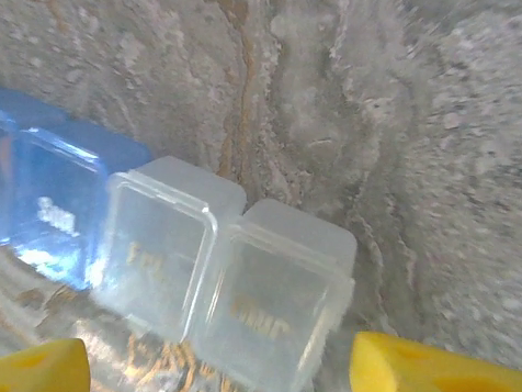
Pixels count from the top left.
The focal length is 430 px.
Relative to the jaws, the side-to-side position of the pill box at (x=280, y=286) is 1.3 cm to the right.
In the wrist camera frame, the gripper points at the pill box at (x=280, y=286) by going up.
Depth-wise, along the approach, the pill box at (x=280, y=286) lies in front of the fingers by 0.7 cm.
